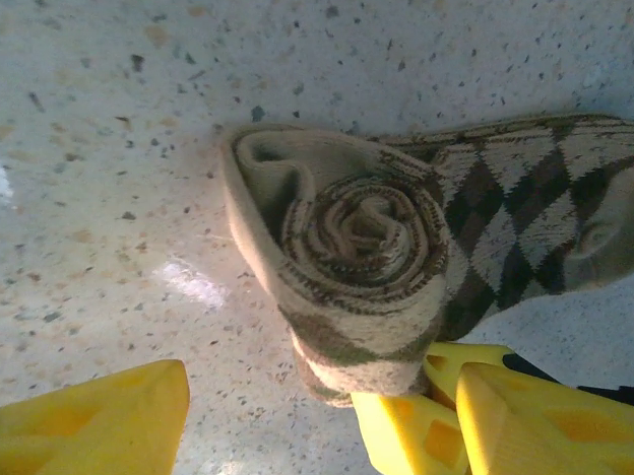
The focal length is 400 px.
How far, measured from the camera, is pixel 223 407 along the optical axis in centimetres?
14.8

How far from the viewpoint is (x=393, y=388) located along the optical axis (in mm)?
107

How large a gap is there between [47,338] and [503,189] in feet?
0.47

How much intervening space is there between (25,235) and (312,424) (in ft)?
0.46

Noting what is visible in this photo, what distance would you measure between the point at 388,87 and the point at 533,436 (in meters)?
0.09

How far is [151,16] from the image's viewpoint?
77mm

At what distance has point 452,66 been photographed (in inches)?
4.33

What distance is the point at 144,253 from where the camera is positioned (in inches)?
4.05

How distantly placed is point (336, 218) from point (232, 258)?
1.44 inches

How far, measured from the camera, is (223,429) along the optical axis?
155mm

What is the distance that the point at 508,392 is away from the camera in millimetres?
73

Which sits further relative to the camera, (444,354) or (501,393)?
(444,354)

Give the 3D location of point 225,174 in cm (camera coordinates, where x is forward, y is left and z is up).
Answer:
(9.2, 2.1, 1.5)

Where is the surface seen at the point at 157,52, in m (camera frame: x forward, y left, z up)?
(0.081, 0.033, 0.038)

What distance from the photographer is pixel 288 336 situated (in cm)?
14.1

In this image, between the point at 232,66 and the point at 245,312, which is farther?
the point at 245,312
